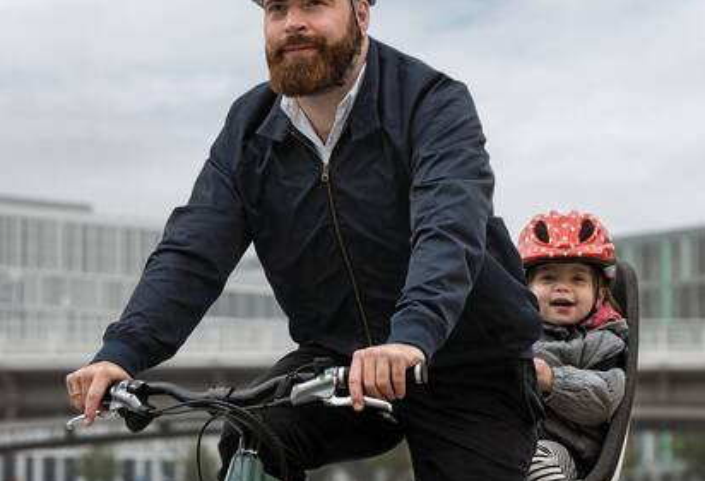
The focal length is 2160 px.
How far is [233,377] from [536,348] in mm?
43077

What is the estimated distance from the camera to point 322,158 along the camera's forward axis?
4569 millimetres

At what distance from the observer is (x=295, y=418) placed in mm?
4592

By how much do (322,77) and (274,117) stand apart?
0.18 m

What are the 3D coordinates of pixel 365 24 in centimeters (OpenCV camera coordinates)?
(3, -46, 464)

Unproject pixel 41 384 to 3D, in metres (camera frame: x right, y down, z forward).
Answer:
(-7.11, 3.29, 49.35)

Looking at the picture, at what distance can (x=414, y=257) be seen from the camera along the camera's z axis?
428cm

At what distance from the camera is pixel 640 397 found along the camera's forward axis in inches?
1862

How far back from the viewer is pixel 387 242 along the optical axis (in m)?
4.56

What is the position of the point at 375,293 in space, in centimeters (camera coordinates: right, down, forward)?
(5, 11, 460)

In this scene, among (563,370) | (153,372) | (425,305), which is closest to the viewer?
(425,305)

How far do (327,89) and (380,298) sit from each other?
1.51 ft

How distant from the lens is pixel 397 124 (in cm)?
458

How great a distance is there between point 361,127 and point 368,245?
0.82ft

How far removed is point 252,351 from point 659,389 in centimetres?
912

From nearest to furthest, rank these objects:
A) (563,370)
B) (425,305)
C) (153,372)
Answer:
(425,305) < (563,370) < (153,372)

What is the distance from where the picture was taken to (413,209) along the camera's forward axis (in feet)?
14.5

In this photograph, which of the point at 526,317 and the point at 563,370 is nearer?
the point at 526,317

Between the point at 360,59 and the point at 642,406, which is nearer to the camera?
the point at 360,59

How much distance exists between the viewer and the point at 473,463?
467 cm

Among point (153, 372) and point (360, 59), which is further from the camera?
point (153, 372)

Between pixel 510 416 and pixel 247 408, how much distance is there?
75 cm

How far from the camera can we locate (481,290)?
4.66m
